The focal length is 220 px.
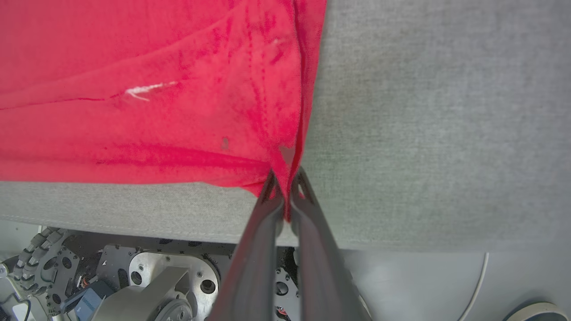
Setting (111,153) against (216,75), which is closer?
(216,75)

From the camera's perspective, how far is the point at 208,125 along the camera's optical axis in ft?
0.376

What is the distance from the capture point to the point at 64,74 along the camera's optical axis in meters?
0.116

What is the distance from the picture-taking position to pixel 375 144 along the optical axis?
0.110m

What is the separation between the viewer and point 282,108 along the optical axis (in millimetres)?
105

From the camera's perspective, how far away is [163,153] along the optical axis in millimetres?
125

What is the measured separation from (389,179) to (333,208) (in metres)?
0.034

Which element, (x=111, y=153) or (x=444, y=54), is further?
(x=111, y=153)

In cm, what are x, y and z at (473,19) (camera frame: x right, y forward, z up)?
(8.4, 9.1, 6.1)

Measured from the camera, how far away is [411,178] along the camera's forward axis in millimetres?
113

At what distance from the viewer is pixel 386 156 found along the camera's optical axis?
11.1 cm

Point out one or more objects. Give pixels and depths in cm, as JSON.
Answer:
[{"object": "garment", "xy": [156, 89], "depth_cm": 11.2}]

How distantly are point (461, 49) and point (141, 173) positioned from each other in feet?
0.591

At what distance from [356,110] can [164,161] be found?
110 mm

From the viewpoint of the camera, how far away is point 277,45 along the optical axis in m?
0.097

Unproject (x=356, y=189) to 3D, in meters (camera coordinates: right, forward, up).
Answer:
(0.040, 0.119, -0.017)

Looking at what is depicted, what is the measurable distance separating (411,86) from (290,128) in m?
0.060

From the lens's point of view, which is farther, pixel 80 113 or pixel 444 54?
pixel 80 113
